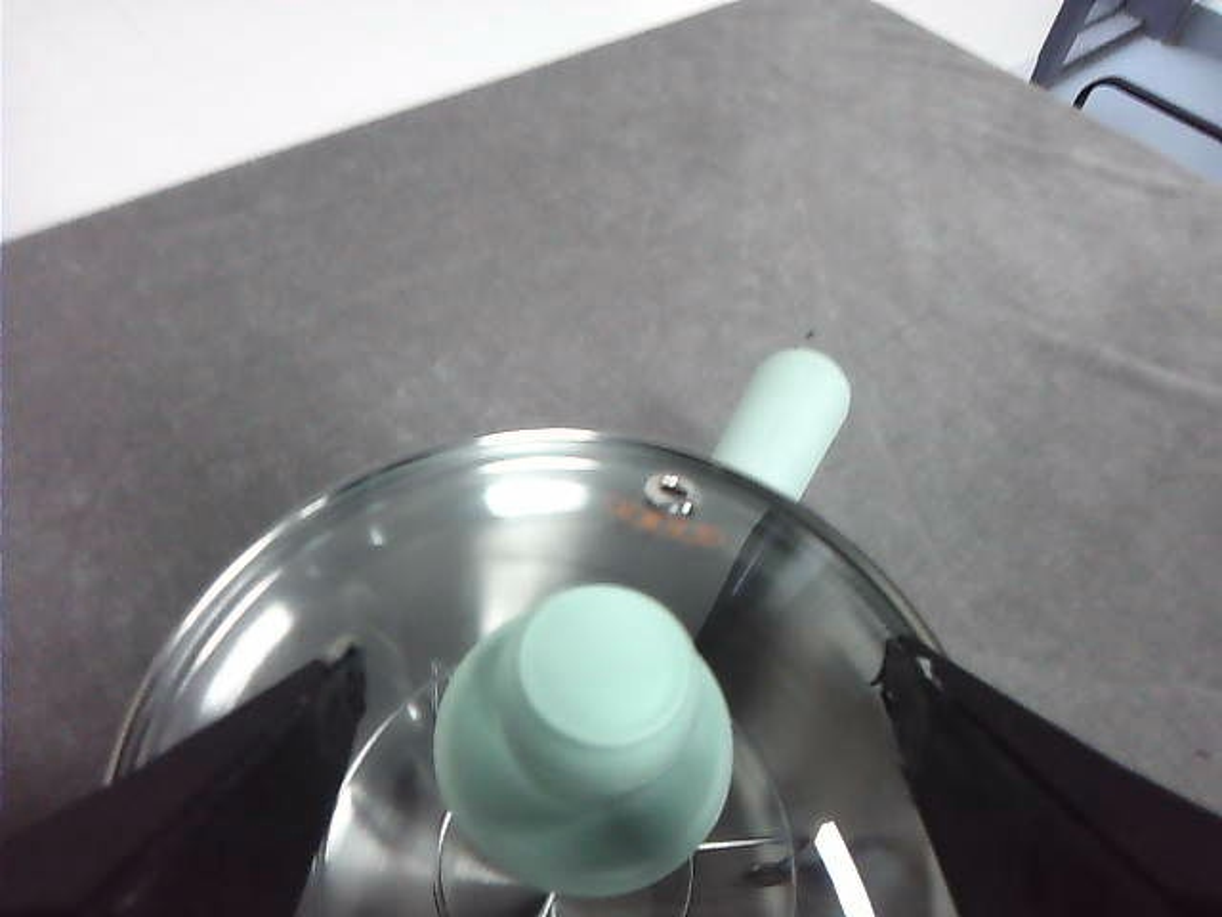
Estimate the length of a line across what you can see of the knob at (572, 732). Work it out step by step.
Physical size ≈ 4.5 cm
Edge pixels: (506, 624), (662, 878)
Size in the image = √((662 − 506)² + (878 − 624)²) = 298 px
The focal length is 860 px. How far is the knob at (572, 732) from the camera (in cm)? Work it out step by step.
Depth = focal length × physical size ÷ size in the image = 860 × 4.5 ÷ 298 = 13.0 cm
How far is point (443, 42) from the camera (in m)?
0.537
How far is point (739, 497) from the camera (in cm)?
20.3
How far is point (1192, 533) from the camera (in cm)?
40.7
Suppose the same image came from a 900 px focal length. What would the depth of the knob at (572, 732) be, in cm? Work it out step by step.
Depth = focal length × physical size ÷ size in the image = 900 × 4.5 ÷ 298 = 13.6 cm
